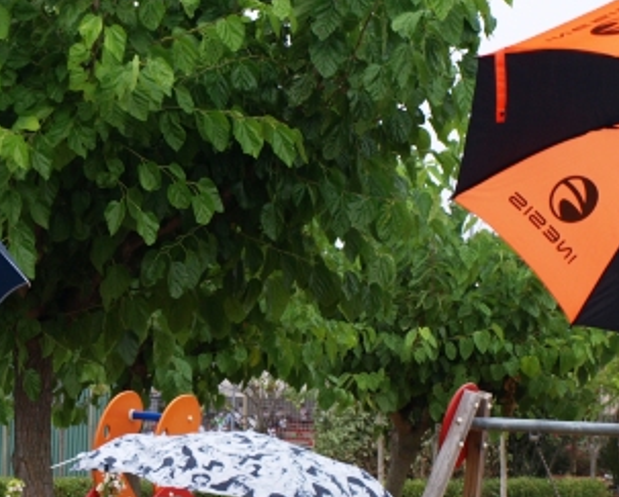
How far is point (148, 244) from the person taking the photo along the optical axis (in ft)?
34.8

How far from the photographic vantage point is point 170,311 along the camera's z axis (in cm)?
1111

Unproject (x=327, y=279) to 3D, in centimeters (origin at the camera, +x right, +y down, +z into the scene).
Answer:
(9, 16, 1121)

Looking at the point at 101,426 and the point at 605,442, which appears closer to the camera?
the point at 101,426

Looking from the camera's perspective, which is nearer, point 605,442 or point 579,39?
point 579,39

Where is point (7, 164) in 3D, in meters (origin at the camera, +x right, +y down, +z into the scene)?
(-1.36, -0.38, 9.92)

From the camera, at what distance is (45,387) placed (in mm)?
11670

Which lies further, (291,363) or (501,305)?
(501,305)

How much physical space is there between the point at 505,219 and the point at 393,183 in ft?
14.6

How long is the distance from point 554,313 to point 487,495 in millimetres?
5094

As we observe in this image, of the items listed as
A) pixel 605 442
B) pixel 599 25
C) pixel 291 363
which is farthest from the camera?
pixel 605 442

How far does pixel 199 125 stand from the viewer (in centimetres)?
1021

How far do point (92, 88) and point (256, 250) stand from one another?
1.58 meters

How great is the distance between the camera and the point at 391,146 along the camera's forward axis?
10.9m

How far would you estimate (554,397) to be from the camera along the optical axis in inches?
924

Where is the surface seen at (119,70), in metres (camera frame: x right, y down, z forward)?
(-0.84, -0.78, 9.73)

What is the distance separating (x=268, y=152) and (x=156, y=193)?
0.64 metres

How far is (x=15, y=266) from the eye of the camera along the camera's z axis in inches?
352

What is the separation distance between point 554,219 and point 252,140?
141 inches

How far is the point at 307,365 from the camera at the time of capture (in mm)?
13887

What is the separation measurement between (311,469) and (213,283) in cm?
458

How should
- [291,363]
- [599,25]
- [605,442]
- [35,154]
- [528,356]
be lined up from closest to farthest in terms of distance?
[599,25], [35,154], [291,363], [528,356], [605,442]

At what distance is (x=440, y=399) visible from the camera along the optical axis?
2267cm
